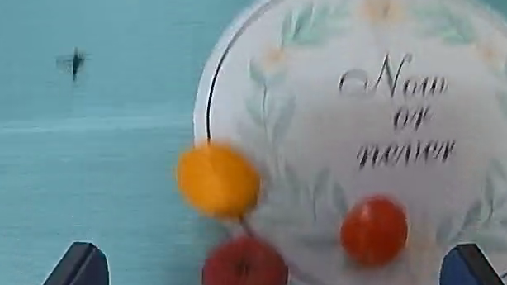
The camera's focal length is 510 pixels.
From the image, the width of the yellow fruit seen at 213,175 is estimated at 3.6 centimetres.
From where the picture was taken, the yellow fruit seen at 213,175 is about 20.4 centimetres away.
